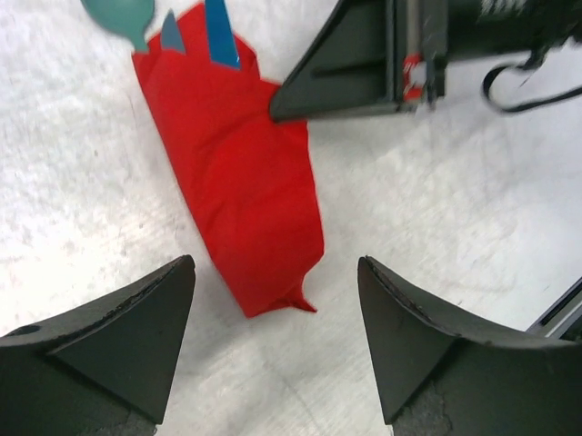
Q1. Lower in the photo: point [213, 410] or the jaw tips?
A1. point [213, 410]

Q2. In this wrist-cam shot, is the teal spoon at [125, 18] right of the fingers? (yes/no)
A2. no

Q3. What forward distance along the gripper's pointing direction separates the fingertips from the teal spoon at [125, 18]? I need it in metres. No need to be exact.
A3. 0.15 metres

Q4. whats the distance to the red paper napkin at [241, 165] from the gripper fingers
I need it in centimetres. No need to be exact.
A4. 9 centimetres

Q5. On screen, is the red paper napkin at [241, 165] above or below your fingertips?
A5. above

